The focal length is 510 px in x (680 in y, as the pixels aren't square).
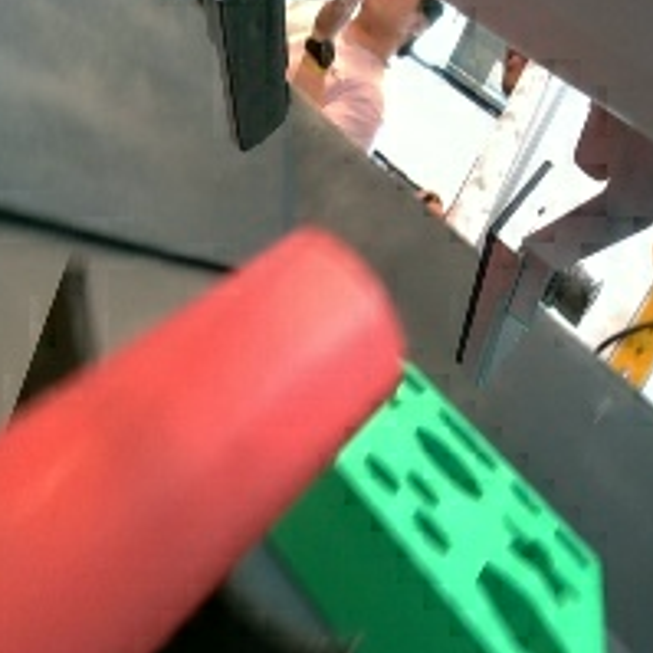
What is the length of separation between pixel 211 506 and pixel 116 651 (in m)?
0.03

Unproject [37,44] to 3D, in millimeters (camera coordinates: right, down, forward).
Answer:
(-195, -144, 345)

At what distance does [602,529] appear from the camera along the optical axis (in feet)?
1.51

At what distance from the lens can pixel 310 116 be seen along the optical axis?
645 mm

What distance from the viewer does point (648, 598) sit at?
440 mm

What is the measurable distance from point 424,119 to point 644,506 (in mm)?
2083

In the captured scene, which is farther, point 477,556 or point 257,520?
point 477,556

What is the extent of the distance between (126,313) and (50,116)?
0.389ft

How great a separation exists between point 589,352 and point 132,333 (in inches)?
16.36

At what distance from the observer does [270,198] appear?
0.58 meters

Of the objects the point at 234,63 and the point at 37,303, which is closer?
the point at 234,63

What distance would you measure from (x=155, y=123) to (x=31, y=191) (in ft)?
0.44

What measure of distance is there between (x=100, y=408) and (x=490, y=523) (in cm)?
25.1

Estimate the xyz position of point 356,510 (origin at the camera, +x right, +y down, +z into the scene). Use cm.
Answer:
(1.3, 6.3, 23.3)

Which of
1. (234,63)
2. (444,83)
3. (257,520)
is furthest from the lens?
(444,83)

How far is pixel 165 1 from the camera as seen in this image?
0.47 meters

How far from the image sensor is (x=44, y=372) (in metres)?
0.16

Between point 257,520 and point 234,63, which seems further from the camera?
point 234,63

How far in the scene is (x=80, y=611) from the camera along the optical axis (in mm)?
92

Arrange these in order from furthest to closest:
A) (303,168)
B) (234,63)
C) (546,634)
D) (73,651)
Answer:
1. (303,168)
2. (546,634)
3. (234,63)
4. (73,651)

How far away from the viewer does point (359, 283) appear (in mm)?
147

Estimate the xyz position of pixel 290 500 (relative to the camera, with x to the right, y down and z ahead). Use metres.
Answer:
(-0.009, 0.032, 0.126)

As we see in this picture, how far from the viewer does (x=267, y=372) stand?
0.408 ft
